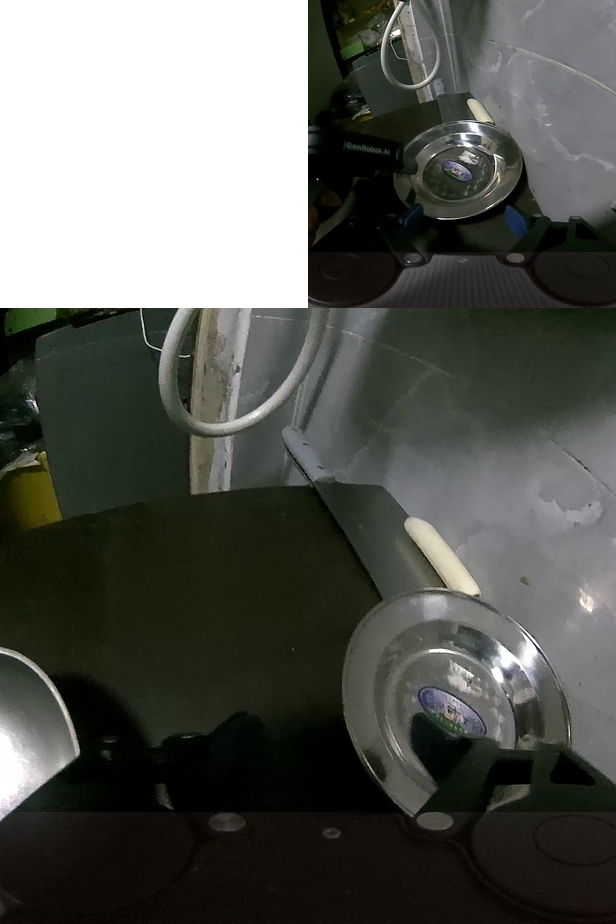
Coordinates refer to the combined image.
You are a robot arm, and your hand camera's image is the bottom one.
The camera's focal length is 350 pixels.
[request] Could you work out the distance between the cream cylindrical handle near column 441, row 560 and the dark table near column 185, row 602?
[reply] 0.208 metres
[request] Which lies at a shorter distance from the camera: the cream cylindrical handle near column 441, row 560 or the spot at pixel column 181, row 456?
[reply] the cream cylindrical handle near column 441, row 560
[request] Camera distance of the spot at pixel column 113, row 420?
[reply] 0.658 metres
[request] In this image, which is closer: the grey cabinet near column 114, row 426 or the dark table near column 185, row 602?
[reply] the dark table
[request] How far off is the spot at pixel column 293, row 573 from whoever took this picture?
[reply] 0.262 metres
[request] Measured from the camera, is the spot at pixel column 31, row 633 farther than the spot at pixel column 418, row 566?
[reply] no
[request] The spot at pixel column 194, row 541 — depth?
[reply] 0.264 metres
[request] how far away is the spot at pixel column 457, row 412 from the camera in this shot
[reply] 0.245 metres
